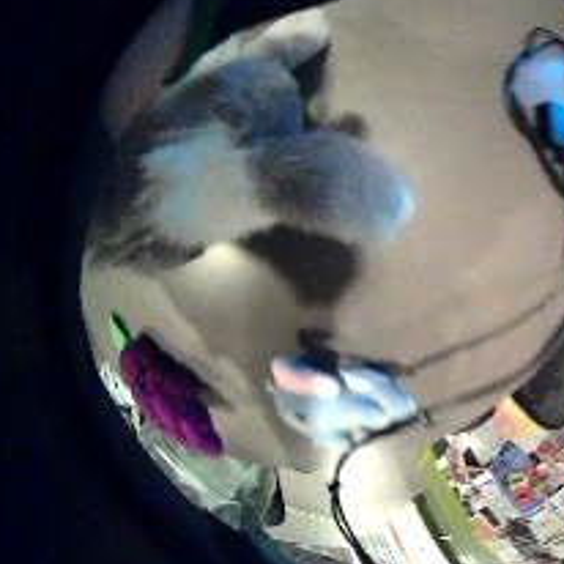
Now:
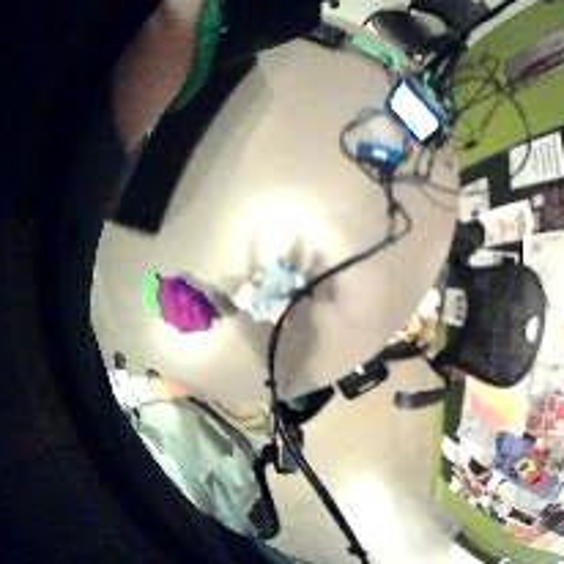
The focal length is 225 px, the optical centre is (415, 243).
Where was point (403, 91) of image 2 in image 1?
out of view
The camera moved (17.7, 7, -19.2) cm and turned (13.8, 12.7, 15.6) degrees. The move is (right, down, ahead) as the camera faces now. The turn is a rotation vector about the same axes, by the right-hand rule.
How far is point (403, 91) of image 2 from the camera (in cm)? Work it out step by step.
Match in image 1: out of view, so can't triangulate
Depth: about 39.1 cm
